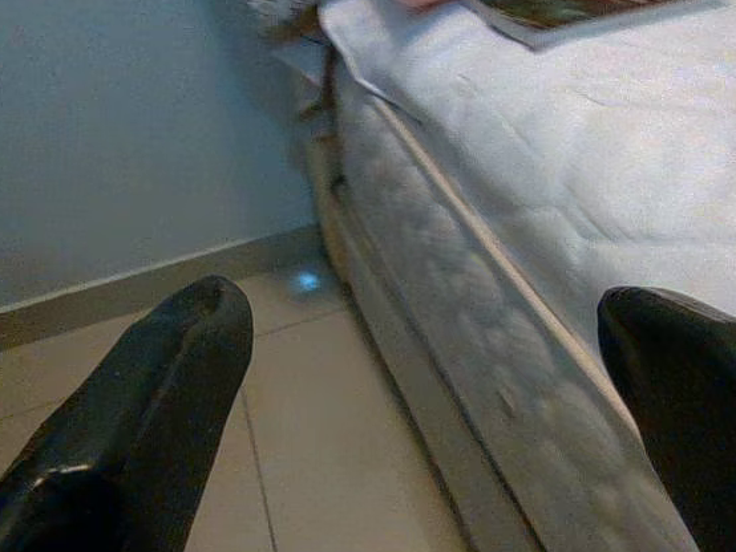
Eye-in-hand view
Not the pixel distance, the real one: how far is the spot at (290,161) from the spot at (521,313)? (Unit: m) Round it. Reply in plain English. Straight line: 0.71 m.
If I'm looking through this camera, how far away is the spot at (562,207)? (Unit: m) Round it. Reply in plain English. 0.34 m.
Distance of the spot at (726,540) from the lens? (Unit: m) Round it. Reply in plain English. Roughly 0.07 m from the viewpoint.
Which has the larger depth value, the spot at (360,421) or the spot at (521,313)? Reply in plain English. The spot at (360,421).
Check which of the spot at (366,37) and the spot at (666,386) is farther from the camera. Reply in plain English. The spot at (366,37), by depth.
How far does the spot at (290,161) lie from the point of view of this shot? (Unit: m) Round it. Reply in plain English. It's roughly 0.99 m from the lens.
